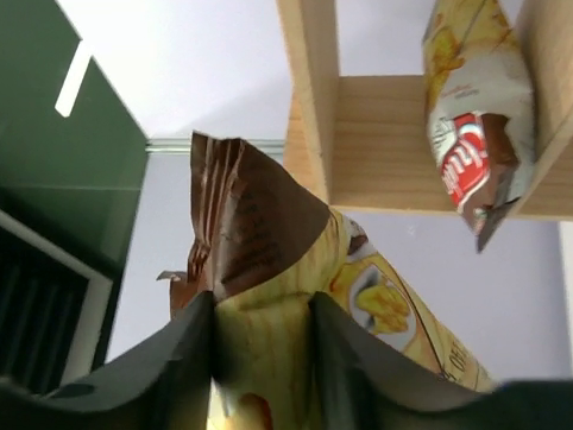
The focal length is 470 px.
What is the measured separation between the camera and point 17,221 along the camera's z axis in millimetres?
2064

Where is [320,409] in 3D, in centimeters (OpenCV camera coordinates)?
(1.0, 5.5, 12.9)

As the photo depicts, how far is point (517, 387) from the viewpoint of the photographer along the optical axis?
0.034 metres

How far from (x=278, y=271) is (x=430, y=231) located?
929mm

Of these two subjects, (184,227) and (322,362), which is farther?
(184,227)

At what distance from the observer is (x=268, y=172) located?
0.150 m

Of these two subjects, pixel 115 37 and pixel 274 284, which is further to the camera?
pixel 115 37

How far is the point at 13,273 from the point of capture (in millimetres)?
2180

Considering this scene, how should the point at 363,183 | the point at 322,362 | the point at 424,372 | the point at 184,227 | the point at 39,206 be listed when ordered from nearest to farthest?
the point at 424,372 → the point at 322,362 → the point at 363,183 → the point at 184,227 → the point at 39,206

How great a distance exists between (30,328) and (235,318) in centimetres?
255.2

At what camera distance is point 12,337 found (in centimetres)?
215.5

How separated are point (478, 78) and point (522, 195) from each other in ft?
0.393

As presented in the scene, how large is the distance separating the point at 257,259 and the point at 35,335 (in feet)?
8.452

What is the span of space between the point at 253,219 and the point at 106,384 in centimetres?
7.7

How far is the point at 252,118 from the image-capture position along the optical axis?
1.061 meters

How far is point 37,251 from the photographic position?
2.161m

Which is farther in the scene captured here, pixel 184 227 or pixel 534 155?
pixel 184 227

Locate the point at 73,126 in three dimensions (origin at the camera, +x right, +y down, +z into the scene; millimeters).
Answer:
(-786, -326, 1692)

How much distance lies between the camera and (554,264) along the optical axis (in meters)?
0.947

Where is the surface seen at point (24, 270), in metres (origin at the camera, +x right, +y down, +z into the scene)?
(-1.311, 0.276, 2.253)

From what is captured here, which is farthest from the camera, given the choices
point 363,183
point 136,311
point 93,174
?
point 93,174

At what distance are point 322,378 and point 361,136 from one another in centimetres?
51.8

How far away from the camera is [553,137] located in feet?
1.329
